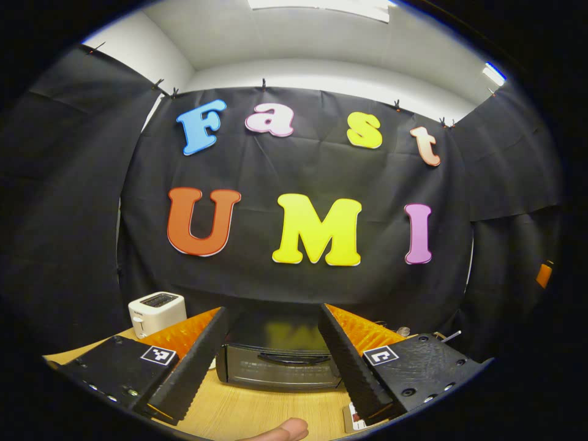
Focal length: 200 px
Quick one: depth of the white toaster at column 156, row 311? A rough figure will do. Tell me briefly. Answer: I'd estimate 391 mm.
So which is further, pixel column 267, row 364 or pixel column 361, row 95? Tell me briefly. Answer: Pixel column 361, row 95, it's more distant.
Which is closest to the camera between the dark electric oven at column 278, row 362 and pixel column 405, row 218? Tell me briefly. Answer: The dark electric oven at column 278, row 362 is nearer the lens.
